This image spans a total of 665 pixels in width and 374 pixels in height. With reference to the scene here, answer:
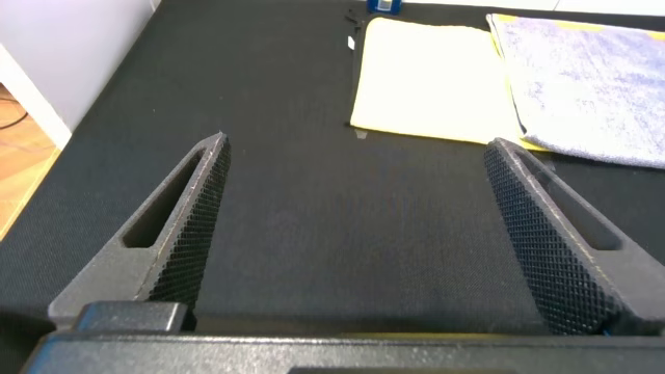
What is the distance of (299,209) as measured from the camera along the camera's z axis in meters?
0.36

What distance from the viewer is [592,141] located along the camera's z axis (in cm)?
42.2

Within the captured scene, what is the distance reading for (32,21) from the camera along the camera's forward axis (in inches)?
14.45

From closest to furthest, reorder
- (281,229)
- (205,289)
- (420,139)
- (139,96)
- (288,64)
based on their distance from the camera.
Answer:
(205,289) < (281,229) < (420,139) < (139,96) < (288,64)

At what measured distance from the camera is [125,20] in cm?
53.8

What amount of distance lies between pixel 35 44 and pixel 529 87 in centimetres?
63.4

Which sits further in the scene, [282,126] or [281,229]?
[282,126]

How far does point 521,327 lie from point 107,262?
0.32 metres

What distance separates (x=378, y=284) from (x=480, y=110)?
0.998ft

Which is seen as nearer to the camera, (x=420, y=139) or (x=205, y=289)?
(x=205, y=289)

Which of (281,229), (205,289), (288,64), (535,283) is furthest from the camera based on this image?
(288,64)

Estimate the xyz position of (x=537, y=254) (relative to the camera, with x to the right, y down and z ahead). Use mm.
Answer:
(59, 19, 93)

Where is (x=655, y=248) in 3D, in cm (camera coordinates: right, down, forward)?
(33.0, 6.4, 33.4)

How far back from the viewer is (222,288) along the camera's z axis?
0.999 ft

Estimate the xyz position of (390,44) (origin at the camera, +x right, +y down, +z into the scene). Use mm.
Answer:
(108, -238, 564)

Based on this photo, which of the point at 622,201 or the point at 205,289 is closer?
the point at 205,289

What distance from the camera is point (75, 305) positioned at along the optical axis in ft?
0.22

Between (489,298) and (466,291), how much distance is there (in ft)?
0.07

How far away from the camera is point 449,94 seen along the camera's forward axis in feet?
1.62

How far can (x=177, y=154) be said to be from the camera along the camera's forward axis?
0.41 m

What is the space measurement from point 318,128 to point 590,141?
0.35m

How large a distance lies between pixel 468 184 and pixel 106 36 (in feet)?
1.79

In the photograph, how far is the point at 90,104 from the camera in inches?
18.03
